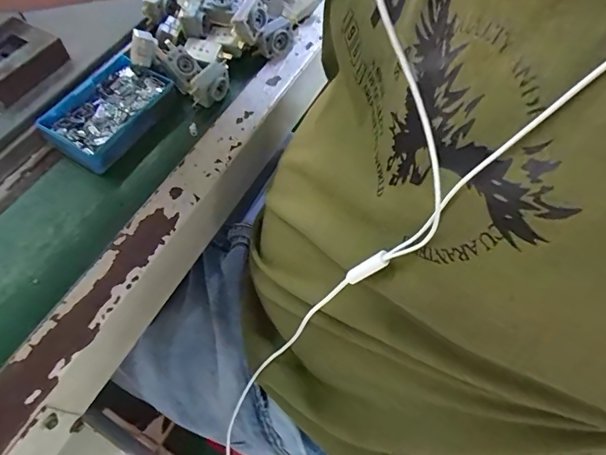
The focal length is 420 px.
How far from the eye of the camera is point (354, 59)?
252mm

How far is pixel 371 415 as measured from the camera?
30.5 cm

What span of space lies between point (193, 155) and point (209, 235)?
8.1 cm

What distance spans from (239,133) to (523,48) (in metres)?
0.292

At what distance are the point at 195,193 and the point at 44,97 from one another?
0.167 m

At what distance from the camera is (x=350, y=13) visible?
0.257 meters

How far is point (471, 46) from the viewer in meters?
0.155

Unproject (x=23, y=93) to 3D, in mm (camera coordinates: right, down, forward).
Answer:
(-254, -122, 363)

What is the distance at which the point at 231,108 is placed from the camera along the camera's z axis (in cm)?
41.4

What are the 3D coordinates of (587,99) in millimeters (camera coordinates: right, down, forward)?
(78, -36, 125)

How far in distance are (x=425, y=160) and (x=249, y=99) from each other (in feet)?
0.939

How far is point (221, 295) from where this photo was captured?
0.403 meters

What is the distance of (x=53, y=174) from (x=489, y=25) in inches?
13.96

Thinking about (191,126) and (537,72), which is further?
(191,126)

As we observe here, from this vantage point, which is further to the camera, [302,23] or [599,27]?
[302,23]

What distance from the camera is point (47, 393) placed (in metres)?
0.272

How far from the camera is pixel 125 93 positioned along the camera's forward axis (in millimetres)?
401

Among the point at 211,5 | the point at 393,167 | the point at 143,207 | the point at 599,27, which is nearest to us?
the point at 599,27

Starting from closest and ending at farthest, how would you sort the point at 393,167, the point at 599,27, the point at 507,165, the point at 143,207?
the point at 599,27, the point at 507,165, the point at 393,167, the point at 143,207

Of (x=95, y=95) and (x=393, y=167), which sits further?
(x=95, y=95)

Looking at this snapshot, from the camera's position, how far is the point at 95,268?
316 millimetres

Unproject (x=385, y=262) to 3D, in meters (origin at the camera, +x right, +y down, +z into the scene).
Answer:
(0.038, 0.017, 0.205)

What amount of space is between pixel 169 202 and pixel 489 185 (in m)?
0.268
